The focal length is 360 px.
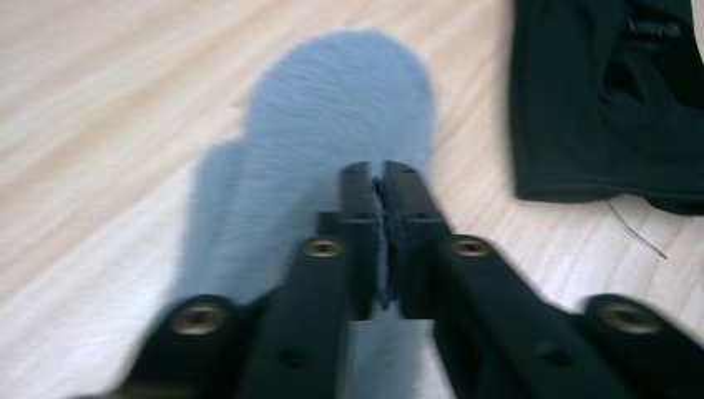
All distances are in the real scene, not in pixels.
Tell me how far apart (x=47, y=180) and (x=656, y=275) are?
10.61 inches

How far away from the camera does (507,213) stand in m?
0.16

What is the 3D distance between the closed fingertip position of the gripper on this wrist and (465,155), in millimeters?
82

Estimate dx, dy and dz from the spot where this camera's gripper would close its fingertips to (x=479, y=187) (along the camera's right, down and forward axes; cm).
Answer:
(5.3, -0.1, 5.8)

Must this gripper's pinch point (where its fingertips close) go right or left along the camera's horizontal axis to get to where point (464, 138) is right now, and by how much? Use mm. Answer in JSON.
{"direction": "right", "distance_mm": 49}

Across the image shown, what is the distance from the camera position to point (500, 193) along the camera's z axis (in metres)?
0.16

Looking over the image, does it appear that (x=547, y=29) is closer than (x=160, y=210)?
No

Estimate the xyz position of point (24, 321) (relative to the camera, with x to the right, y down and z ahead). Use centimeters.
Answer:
(-12.6, 4.7, 13.8)

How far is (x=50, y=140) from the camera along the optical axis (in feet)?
0.55

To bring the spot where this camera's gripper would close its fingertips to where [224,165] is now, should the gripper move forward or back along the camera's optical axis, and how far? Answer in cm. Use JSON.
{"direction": "forward", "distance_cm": 5.7}

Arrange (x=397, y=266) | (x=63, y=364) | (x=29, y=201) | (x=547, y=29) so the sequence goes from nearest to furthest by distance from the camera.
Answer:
(x=397, y=266) → (x=63, y=364) → (x=29, y=201) → (x=547, y=29)

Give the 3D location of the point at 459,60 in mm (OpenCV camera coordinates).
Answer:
(57, -74, 192)

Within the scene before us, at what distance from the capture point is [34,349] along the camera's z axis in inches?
5.30

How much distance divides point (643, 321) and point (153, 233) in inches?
6.37

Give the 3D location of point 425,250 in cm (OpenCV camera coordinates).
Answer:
(1.7, 1.2, 8.3)

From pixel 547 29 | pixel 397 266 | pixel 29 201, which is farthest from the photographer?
pixel 547 29

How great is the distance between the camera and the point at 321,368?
0.161 feet

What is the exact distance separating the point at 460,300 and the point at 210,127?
0.484 ft

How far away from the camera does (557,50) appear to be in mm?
173

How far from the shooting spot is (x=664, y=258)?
0.16 m

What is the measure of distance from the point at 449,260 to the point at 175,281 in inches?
4.65

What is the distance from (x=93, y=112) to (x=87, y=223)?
0.06 meters

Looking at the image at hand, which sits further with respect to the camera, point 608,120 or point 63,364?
point 608,120

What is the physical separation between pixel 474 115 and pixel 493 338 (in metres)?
0.15

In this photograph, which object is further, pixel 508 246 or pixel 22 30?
pixel 22 30

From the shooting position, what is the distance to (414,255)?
0.273ft

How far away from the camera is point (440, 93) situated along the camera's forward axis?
183 millimetres
